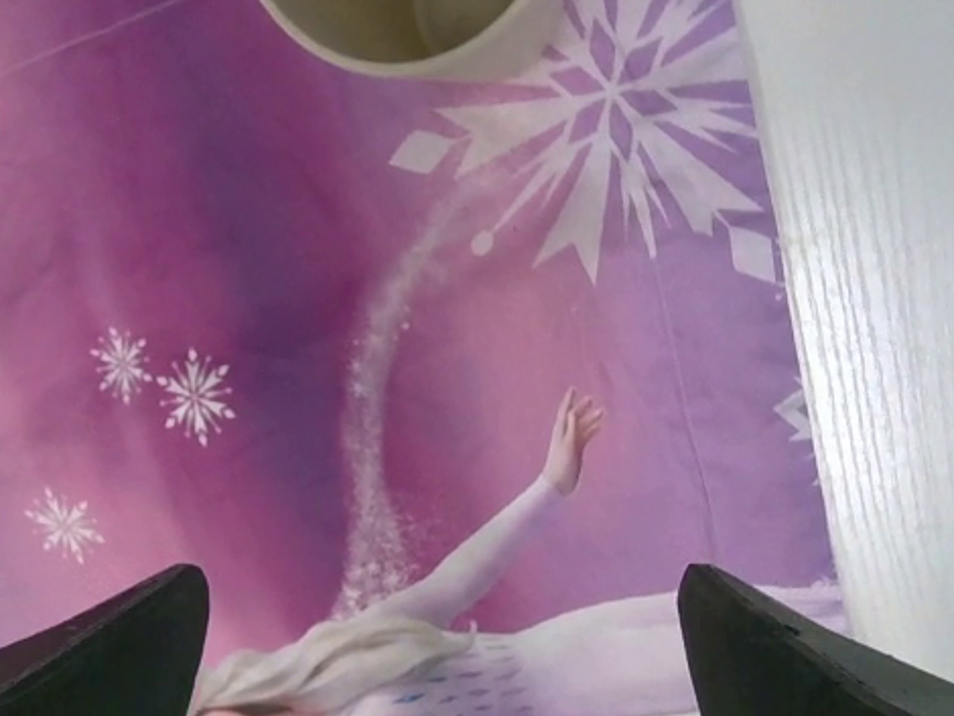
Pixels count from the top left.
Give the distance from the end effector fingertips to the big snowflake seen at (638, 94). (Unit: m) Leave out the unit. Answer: 0.232
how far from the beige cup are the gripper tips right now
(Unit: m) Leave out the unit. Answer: 0.169
